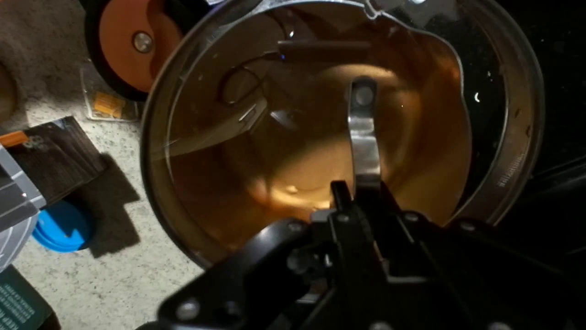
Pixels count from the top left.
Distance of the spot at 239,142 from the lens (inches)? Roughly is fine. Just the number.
9
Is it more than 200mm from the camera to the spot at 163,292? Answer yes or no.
yes
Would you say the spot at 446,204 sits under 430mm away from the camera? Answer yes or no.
yes
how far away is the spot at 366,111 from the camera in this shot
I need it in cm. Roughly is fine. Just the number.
16
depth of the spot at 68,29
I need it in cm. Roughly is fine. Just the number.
41
